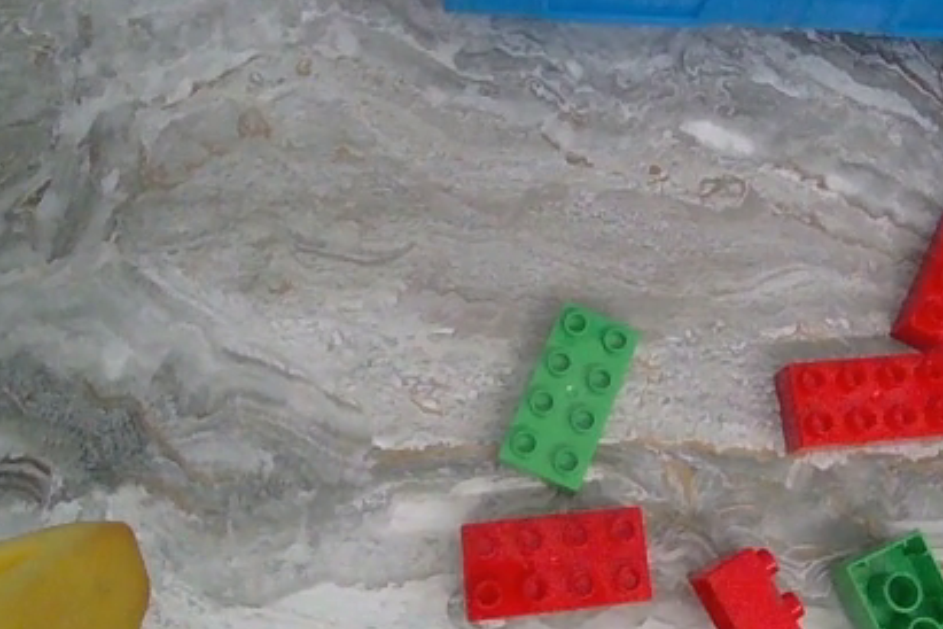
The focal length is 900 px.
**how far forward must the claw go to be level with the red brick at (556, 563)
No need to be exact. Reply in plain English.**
16 centimetres.

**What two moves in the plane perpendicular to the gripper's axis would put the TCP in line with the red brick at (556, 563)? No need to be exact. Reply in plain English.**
You'd move 1 centimetre left and 16 centimetres down.

